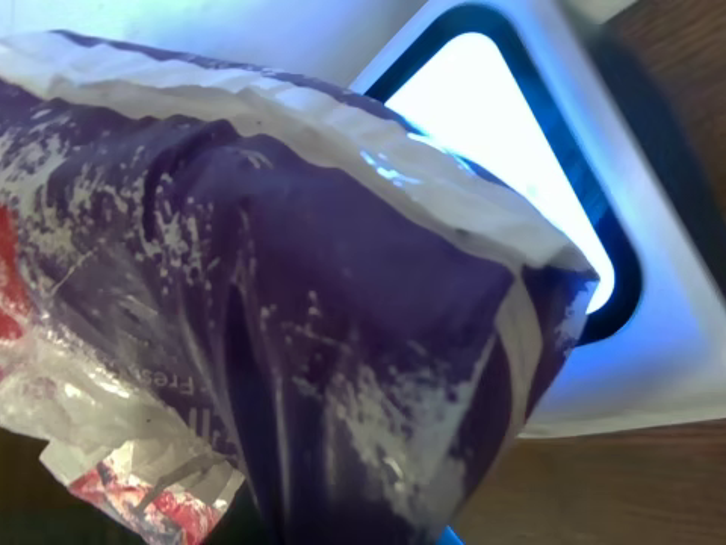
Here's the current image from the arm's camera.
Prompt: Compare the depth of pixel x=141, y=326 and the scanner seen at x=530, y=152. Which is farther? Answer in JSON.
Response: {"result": "scanner seen at x=530, y=152"}

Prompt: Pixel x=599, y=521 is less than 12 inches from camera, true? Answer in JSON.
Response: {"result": true}

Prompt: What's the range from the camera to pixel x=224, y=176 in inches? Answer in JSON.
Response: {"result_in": 3.2}

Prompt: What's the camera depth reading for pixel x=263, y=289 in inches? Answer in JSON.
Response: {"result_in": 2.8}

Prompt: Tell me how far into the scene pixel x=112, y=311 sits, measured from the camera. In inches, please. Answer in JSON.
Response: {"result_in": 3.7}

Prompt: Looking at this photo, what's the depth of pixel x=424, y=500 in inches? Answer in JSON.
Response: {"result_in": 2.5}

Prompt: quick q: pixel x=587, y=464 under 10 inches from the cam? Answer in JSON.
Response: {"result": true}

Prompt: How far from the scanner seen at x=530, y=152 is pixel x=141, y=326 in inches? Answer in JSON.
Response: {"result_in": 3.6}

